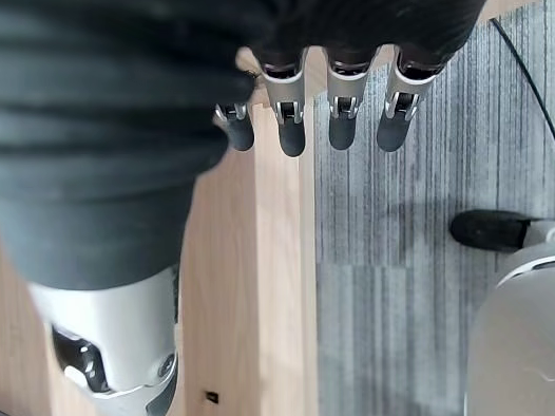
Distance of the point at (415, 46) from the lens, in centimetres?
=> 8.8
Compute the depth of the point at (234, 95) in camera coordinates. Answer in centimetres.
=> 6.2
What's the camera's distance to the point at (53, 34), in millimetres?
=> 38
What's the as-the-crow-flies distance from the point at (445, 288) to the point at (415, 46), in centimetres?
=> 59.5
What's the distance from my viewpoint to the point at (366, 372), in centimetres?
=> 65.9
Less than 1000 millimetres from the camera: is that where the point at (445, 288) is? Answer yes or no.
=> Yes
